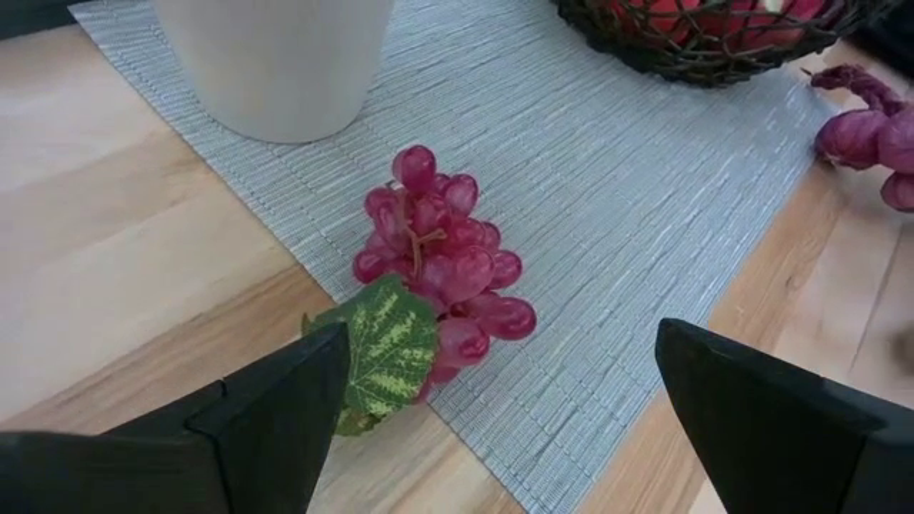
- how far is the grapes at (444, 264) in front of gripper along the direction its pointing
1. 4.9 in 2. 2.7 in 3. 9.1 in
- 2.
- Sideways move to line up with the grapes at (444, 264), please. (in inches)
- left by 0.7 in
